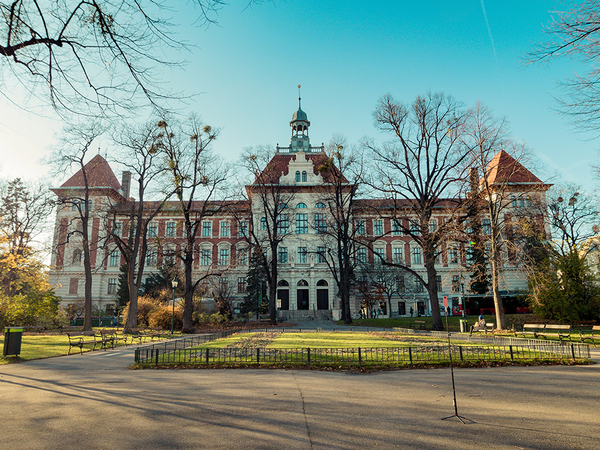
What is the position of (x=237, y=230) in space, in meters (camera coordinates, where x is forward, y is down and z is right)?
(55.08, 0.79, -8.94)

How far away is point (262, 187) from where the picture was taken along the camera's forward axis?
35543 mm

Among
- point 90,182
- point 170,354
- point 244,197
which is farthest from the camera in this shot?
point 90,182

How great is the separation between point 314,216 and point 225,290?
60.7ft

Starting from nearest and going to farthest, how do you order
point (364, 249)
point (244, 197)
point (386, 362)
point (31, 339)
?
point (386, 362) → point (31, 339) → point (244, 197) → point (364, 249)

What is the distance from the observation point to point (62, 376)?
31.5 ft

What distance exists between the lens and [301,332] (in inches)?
1033

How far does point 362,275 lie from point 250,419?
149 ft

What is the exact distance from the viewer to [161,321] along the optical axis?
2850cm

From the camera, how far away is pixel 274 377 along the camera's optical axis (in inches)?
382

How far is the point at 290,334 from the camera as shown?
2418 cm

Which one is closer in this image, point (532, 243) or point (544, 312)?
point (544, 312)

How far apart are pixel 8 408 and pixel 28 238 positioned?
35976 mm

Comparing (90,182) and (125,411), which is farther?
(90,182)

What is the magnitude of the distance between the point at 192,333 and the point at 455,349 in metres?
17.1

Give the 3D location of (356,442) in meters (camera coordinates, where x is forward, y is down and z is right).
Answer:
(5.10, 2.88, 0.74)

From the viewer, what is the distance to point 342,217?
37.1m

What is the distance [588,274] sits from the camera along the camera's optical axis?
28.1m

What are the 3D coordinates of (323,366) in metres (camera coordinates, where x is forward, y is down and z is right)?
(11.36, 4.16, 0.70)

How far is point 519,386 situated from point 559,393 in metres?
0.82

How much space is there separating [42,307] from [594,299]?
38.1m

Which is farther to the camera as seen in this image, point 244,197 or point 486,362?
point 244,197

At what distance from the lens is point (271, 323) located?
34.7m
